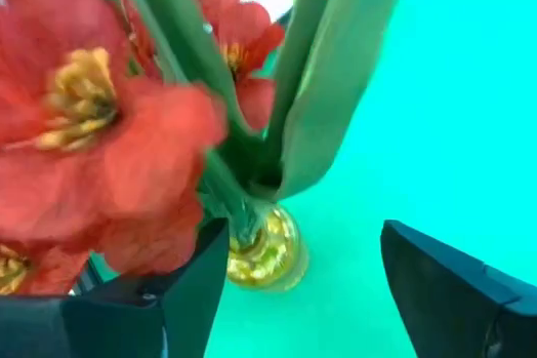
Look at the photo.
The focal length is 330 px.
the blossoms at column 75, row 122 camera distance (centimetres):
6.4
the blossoms at column 75, row 122 left or right of hand:
left
